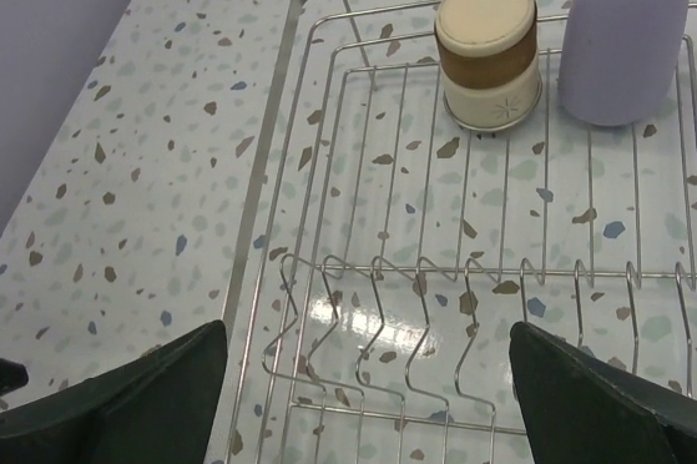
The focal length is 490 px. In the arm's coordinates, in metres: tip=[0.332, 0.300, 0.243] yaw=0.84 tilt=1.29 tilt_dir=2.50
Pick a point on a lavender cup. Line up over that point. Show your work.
Lavender cup: pixel (624, 38)
Going straight down, the gripper lands at: (467, 417)
Gap right in the picture ≈ 0.124 m
Gap up in the picture ≈ 0.202 m
Picture right, in the arm's axes = (cos(yaw), sin(yaw)) = (cos(0.84), sin(0.84)) = (0.667, 0.745)
Picture up, in the arm's axes = (-sin(yaw), cos(yaw)) = (-0.745, 0.667)
Move = gap right × picture right + gap up × picture up = 0.124 × (0.667, 0.745) + 0.202 × (-0.745, 0.667) = (-0.068, 0.227) m
New position = tip + move = (0.332, 0.300) + (-0.068, 0.227) = (0.264, 0.527) m
Distance to move = √((-0.068)² + 0.227²) = 0.237 m
Already lined up (within 0.02 m)? 0.237 ≥ 0.02, so no
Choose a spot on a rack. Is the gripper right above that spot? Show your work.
Rack: pixel (422, 271)
Going straight down, the gripper lands at: (467, 417)
Gap right in the picture ≈ -0.026 m
Gap up in the picture ≈ 0.112 m
Picture right, in the arm's axes = (cos(yaw), sin(yaw)) = (cos(0.84), sin(0.84)) = (0.667, 0.745)
Picture up, in the arm's axes = (-sin(yaw), cos(yaw)) = (-0.745, 0.667)
Move = gap right × picture right + gap up × picture up = -0.026 × (0.667, 0.745) + 0.112 × (-0.745, 0.667) = (-0.101, 0.055) m
New position = tip + move = (0.332, 0.300) + (-0.101, 0.055) = (0.231, 0.355) m
Distance to move = √((-0.101)² + 0.055²) = 0.115 m
Lined up (within 0.02 m)? 0.115 ≥ 0.02, so no
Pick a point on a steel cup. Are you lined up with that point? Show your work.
Steel cup: pixel (486, 50)
Going straight down, the gripper lands at: (467, 417)
Gap right in the picture ≈ 0.044 m
Gap up in the picture ≈ 0.216 m
Picture right, in the arm's axes = (cos(yaw), sin(yaw)) = (cos(0.84), sin(0.84)) = (0.667, 0.745)
Picture up, in the arm's axes = (-sin(yaw), cos(yaw)) = (-0.745, 0.667)
Move = gap right × picture right + gap up × picture up = 0.044 × (0.667, 0.745) + 0.216 × (-0.745, 0.667) = (-0.132, 0.177) m
New position = tip + move = (0.332, 0.300) + (-0.132, 0.177) = (0.200, 0.477) m
Distance to move = √((-0.132)² + 0.177²) = 0.221 m
Lined up (within 0.02 m)? 0.221 ≥ 0.02, so no
